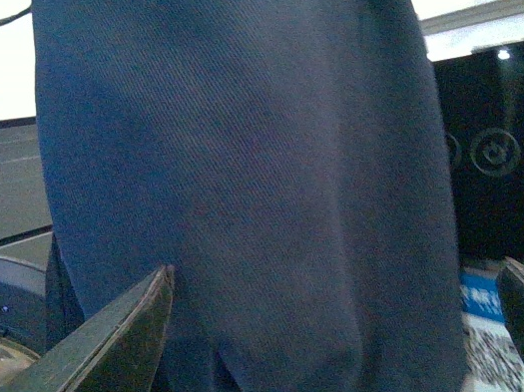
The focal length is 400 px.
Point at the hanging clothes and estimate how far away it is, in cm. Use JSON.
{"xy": [242, 169], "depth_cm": 10.3}
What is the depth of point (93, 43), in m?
0.104
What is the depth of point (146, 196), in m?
0.105
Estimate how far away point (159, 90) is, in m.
0.100
